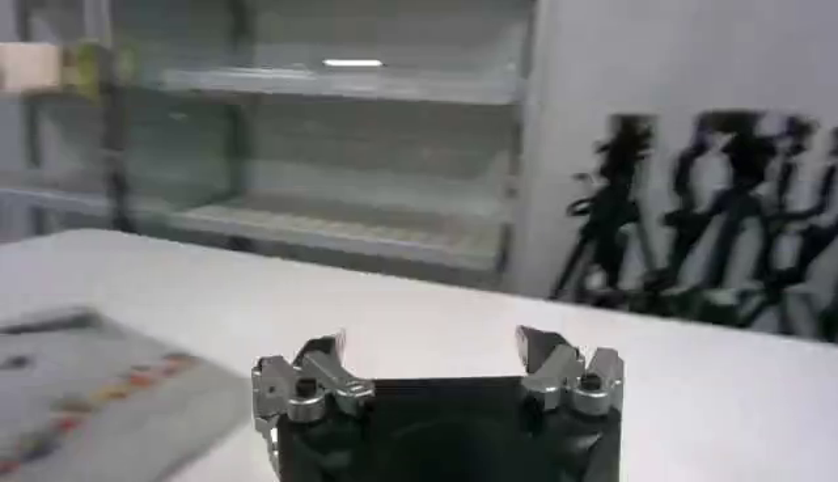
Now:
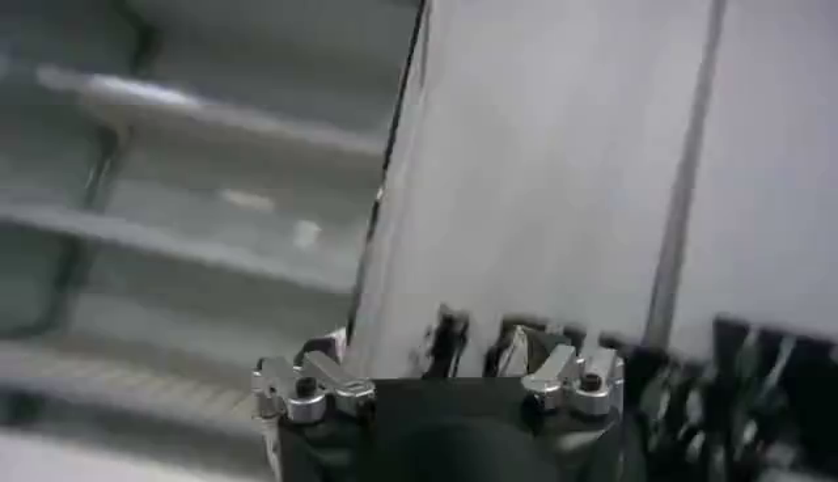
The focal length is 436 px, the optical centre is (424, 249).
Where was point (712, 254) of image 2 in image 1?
out of view
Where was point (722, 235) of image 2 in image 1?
out of view
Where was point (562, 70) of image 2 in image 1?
out of view
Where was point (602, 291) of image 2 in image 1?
hidden
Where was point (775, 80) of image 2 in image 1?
out of view
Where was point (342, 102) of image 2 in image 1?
out of view
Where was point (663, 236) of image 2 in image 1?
out of view
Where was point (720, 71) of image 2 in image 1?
out of view
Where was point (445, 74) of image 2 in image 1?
out of view
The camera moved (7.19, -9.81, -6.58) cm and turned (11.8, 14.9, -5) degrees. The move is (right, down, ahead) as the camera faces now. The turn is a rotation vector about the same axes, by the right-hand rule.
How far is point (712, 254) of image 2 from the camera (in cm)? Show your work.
In image 1: out of view, so can't triangulate
Depth by eye ~ 160.6 cm
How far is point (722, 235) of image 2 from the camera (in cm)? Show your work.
In image 1: out of view, so can't triangulate
Depth by eye ~ 160.0 cm
